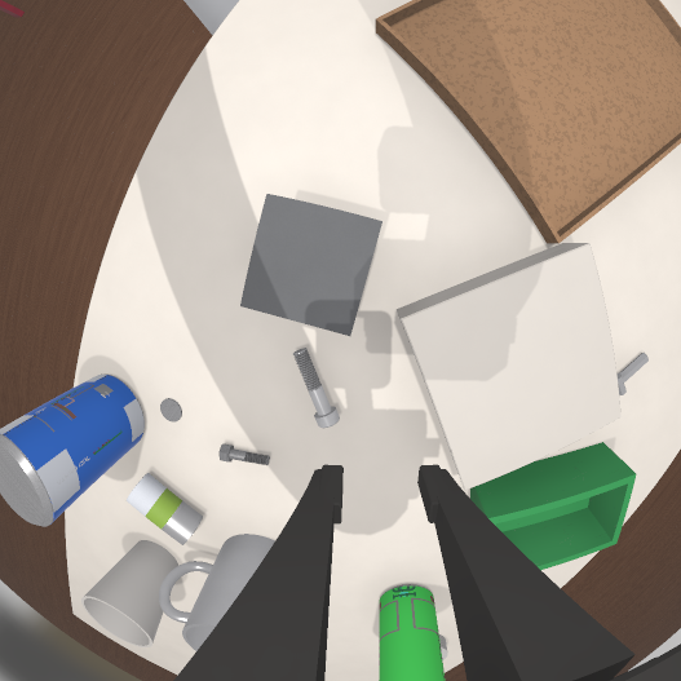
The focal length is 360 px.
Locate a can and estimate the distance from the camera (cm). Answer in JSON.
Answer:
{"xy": [63, 447], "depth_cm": 16.7}

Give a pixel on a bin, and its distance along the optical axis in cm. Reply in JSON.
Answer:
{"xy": [555, 490], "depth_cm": 20.2}

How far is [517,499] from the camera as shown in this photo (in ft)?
0.677

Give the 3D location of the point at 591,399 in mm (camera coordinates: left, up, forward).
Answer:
(-160, -38, 190)

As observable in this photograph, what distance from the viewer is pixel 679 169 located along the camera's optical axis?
17.5 cm

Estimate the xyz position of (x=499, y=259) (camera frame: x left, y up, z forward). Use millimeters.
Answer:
(-100, 52, 210)

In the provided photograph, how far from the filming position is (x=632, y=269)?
0.657ft

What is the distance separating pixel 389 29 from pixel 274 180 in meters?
0.125

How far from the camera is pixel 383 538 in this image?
0.267 m

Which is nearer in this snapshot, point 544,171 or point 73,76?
point 544,171

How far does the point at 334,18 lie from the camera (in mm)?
178

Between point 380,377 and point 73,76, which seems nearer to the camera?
point 380,377

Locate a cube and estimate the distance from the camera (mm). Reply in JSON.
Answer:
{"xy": [310, 262], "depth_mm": 165}

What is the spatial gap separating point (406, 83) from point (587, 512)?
14.33 inches

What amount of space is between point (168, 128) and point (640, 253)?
35.2 cm

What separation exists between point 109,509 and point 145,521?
0.047 m

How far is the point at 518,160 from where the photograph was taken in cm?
19.1

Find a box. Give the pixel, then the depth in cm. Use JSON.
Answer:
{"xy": [517, 361], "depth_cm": 18.9}

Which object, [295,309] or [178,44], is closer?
[295,309]

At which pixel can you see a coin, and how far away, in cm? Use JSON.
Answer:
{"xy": [171, 410], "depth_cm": 25.2}

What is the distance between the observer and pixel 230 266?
22.5 centimetres

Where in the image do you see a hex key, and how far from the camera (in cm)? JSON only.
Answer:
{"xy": [631, 371], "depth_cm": 21.0}

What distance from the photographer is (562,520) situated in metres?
0.243
